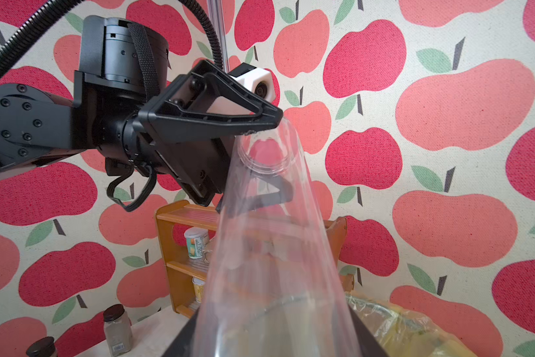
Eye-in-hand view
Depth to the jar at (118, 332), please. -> 53.6 centimetres.
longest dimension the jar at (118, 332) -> 11.4 centimetres.
